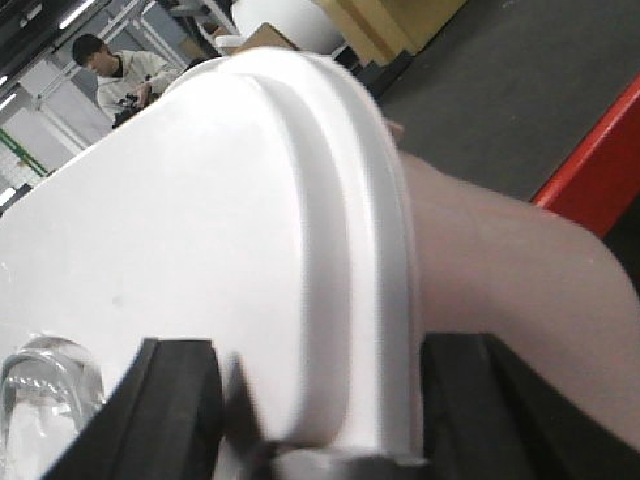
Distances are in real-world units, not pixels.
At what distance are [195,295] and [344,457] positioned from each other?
51mm

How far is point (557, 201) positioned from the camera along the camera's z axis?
76.4cm

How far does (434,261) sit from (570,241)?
0.07 meters

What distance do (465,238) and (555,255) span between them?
4.2cm

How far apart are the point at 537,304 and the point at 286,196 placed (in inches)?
2.75

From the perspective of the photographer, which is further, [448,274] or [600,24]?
[600,24]

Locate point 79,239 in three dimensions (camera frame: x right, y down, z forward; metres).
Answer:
(-0.065, 0.000, 0.174)

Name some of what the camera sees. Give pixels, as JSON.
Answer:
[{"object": "distant person", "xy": [109, 67]}]

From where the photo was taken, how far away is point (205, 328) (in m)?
0.14

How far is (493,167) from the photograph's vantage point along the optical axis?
0.91 m

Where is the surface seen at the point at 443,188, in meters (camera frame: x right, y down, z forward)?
(0.027, -0.012, 0.144)

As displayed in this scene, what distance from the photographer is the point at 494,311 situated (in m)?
0.14

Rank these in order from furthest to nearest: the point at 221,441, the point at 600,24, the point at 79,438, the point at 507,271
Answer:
the point at 600,24
the point at 507,271
the point at 221,441
the point at 79,438

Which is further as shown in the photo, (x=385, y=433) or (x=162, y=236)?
(x=162, y=236)

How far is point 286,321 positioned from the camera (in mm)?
111

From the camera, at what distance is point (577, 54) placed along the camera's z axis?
38.27 inches

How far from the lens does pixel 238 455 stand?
11.5 cm

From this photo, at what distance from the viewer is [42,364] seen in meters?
0.17
